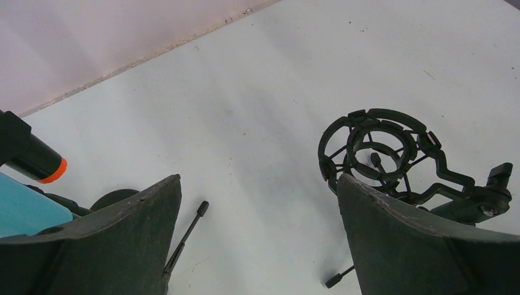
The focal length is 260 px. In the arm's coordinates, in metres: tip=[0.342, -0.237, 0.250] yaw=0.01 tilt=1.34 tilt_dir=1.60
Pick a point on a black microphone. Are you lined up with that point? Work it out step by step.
Black microphone: at (335, 279)
Where the gripper would land if lowered vertically: (275, 239)
Offset right in the image ≈ 0.074 m
Offset up in the image ≈ -0.051 m
Image right, in the arm's axes = (cos(yaw), sin(yaw)) = (cos(0.01), sin(0.01)) = (1.000, 0.010)
Image up, in the arm's axes = (-sin(yaw), cos(yaw)) = (-0.010, 1.000)
Move = offset right × image right + offset up × image up = 0.074 × (1.000, 0.010) + (-0.051) × (-0.010, 1.000) = (0.075, -0.050) m
New position = tip + move = (0.342, -0.237) + (0.075, -0.050) = (0.417, -0.287) m
Length of the move = √(0.075² + (-0.050)²) = 0.090 m
Lined up (within 0.02 m)? 0.090 ≥ 0.02, so no
